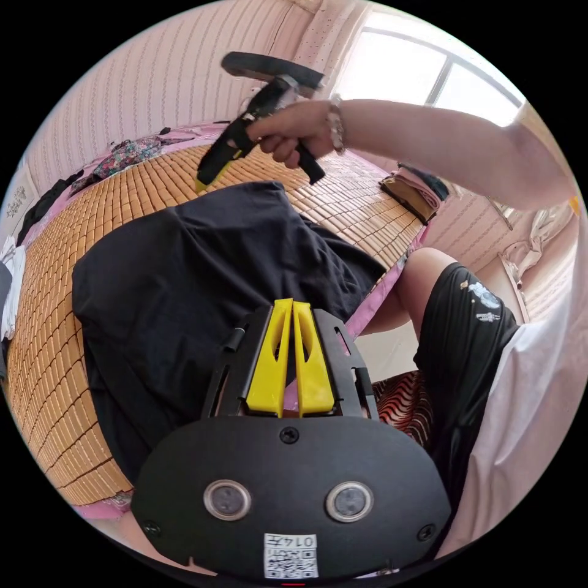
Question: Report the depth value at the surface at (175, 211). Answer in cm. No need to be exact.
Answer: Looks like 19 cm.

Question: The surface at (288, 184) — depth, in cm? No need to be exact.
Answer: Roughly 35 cm from the viewpoint.

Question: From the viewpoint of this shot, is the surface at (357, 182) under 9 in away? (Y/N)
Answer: N.

